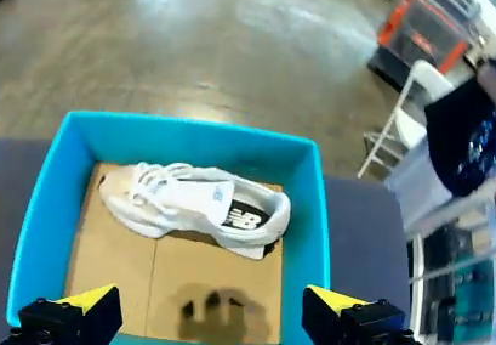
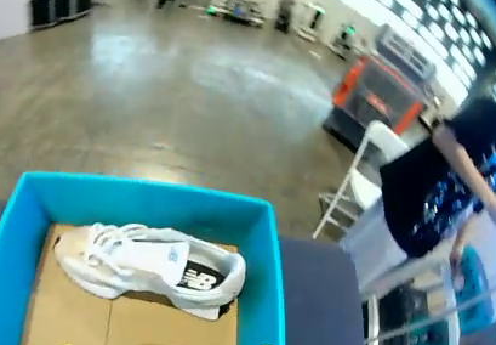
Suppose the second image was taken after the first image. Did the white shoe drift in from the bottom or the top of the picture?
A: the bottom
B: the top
B

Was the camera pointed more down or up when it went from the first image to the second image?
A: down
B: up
B

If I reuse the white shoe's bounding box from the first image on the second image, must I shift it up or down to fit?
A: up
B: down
B

